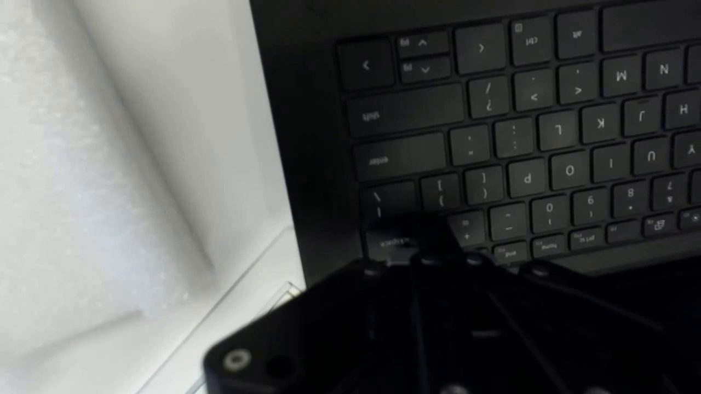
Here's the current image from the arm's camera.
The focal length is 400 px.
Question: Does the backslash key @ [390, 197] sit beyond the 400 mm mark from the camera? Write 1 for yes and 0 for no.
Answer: 0

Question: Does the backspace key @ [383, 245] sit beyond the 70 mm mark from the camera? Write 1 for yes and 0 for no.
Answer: 1

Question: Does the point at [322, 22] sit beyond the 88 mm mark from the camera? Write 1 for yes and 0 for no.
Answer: 1

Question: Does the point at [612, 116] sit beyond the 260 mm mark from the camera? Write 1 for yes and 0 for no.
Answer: 0

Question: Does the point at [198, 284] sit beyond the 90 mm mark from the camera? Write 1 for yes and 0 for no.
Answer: 1

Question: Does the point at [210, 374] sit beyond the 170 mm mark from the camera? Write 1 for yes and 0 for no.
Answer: 0

